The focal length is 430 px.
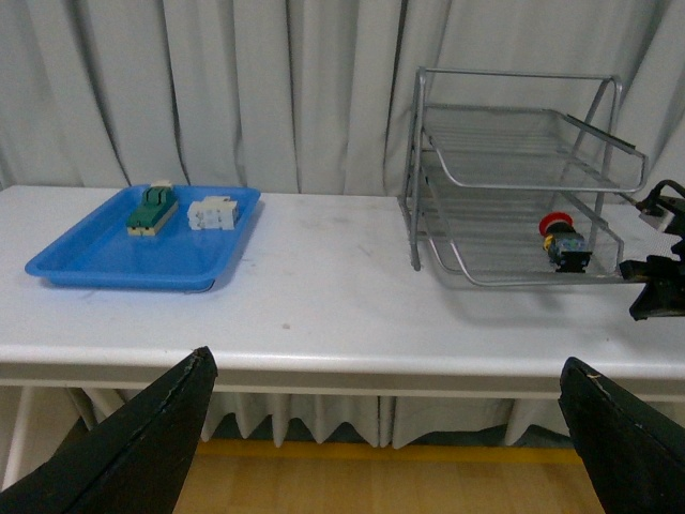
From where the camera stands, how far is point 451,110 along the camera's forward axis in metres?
0.694

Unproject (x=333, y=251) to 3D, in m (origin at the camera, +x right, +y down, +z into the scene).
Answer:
(-0.014, -0.019, 0.659)

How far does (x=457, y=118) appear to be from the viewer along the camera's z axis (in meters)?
0.695

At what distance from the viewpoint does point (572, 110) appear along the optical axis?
2.328ft

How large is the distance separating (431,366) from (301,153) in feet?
1.641

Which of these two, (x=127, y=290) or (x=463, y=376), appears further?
(x=127, y=290)

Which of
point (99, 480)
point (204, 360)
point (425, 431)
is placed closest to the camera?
point (99, 480)

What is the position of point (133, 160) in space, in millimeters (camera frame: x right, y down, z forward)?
(-400, -198, 814)

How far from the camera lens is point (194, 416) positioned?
0.295ft

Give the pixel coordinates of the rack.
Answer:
(514,161)

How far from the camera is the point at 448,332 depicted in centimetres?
50.6

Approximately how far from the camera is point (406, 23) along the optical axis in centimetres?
67.2

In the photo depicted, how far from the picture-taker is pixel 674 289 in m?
0.402

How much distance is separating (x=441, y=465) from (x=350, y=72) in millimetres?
1019

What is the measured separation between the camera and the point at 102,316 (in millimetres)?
513

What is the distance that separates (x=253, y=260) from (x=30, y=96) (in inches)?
21.13

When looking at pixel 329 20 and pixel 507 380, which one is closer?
pixel 507 380

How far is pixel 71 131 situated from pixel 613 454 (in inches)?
36.71
